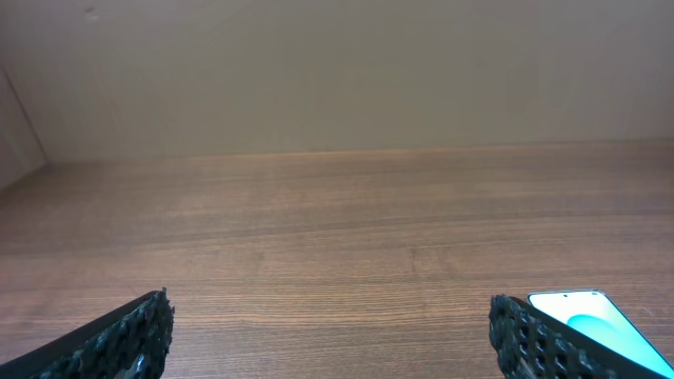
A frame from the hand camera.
What's the depth to the surface at <507, 286>? A rough figure will do.
Answer: Roughly 324 mm from the viewpoint.
Find the real distance, not the image one, between the surface at <60, 39> and the surface at <52, 301>. A rough figure will do.
Answer: It's about 429 mm.
the depth at the surface at <198, 57>? A rough figure will do.
Answer: 542 mm from the camera.
What's the depth of the surface at <521, 226> in this frame? A rough figure will do.
Answer: That's 407 mm.
What's the range from the camera to the surface at <52, 301>? A rough figure will do.
Answer: 333 mm, roughly.
Which one is deeper in the image, the surface at <60, 39> or the surface at <308, 288>?
Answer: The surface at <60, 39> lies farther out.
